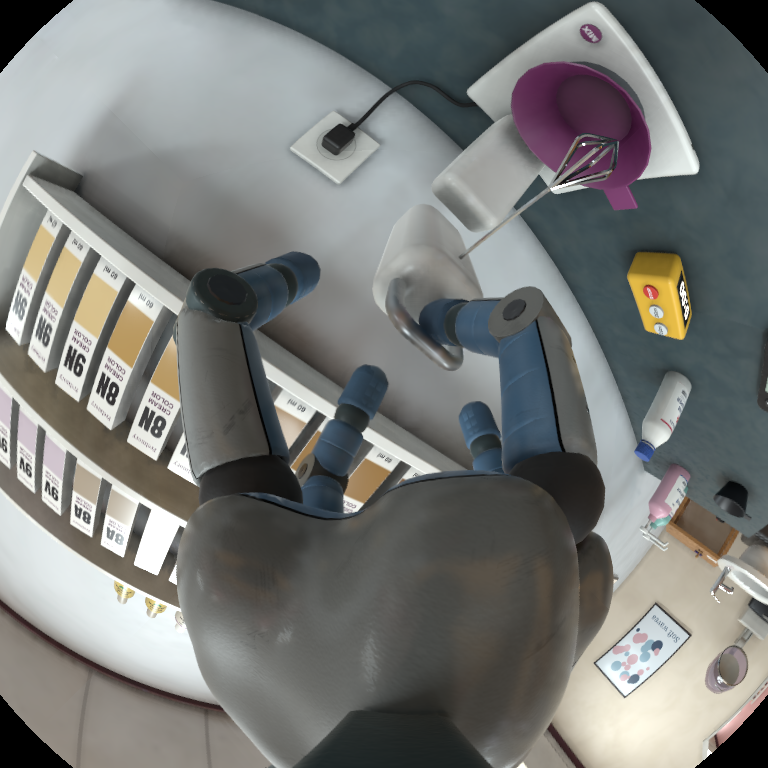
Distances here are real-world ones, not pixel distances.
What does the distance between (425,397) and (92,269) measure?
0.47 meters

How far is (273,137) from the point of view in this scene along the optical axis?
0.873ft

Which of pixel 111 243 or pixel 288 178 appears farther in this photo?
pixel 288 178

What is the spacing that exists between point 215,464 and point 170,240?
1.222ft

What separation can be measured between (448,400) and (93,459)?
49.3 cm

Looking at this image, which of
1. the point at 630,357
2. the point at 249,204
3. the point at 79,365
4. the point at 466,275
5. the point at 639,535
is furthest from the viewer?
the point at 639,535

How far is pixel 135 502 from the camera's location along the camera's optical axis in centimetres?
25.5

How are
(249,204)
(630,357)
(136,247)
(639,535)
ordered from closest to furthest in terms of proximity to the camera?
(136,247)
(249,204)
(630,357)
(639,535)

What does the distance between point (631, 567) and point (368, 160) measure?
3309 mm

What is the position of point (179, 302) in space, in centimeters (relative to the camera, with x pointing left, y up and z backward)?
(17.8, 7.1, -21.0)

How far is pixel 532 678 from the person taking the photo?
0.70 inches

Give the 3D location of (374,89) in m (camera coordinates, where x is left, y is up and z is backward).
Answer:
(0.013, 0.415, -0.273)

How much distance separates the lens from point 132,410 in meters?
0.31

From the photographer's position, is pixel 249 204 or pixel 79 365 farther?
pixel 249 204

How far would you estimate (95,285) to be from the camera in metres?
0.18

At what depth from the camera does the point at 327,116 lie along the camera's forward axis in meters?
0.27

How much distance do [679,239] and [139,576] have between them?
2.879ft

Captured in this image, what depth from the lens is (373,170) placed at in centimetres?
31.7

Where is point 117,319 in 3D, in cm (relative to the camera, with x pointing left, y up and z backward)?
(28.9, 7.0, -22.6)

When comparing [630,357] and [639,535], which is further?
[639,535]

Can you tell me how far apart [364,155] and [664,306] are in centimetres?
42.1

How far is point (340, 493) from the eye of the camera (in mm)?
132

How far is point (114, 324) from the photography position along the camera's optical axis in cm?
22.4
